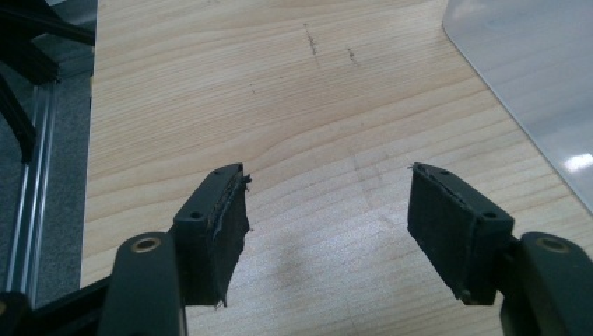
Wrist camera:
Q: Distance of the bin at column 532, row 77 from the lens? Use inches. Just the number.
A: 6.3
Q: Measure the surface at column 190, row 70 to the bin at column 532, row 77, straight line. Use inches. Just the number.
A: 7.8
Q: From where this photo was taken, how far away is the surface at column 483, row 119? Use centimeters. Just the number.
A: 15.4
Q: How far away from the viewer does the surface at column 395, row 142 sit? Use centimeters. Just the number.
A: 15.5
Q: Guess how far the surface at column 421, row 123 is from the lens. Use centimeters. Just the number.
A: 15.8
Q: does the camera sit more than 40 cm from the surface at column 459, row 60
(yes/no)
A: no
